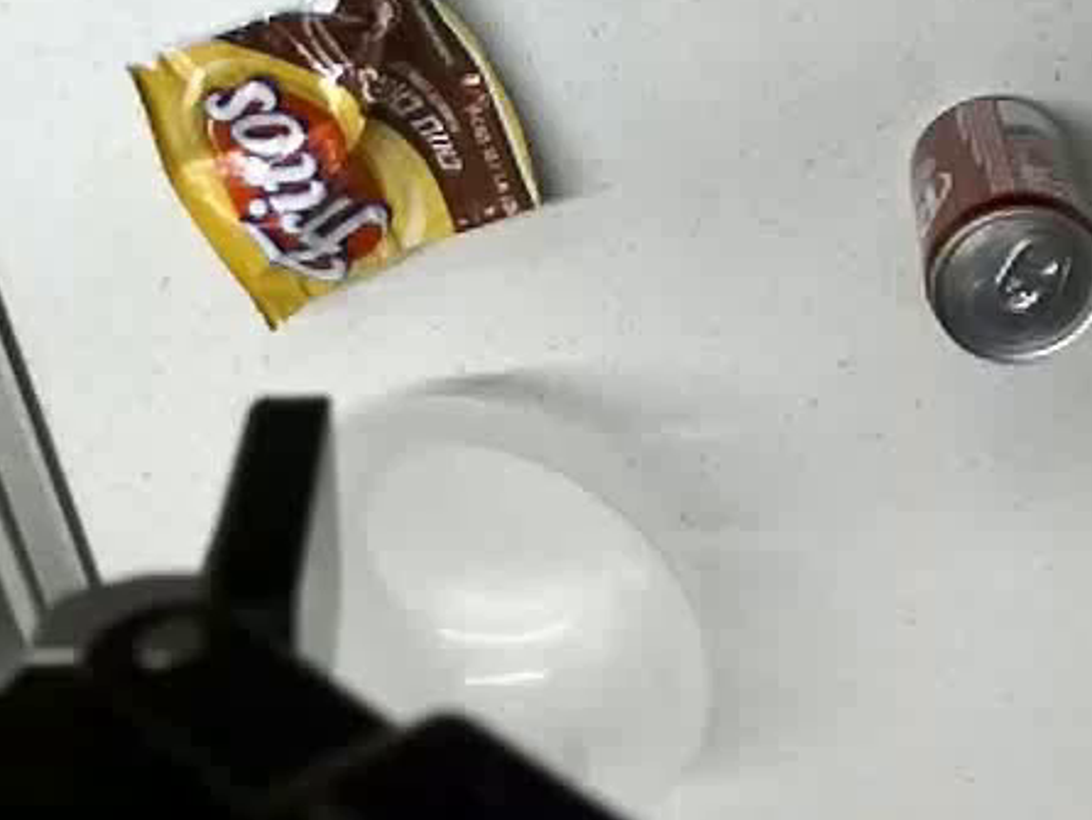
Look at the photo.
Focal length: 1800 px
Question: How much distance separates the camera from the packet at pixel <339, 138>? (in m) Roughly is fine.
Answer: 0.65

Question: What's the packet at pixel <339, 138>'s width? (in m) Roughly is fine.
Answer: 0.12

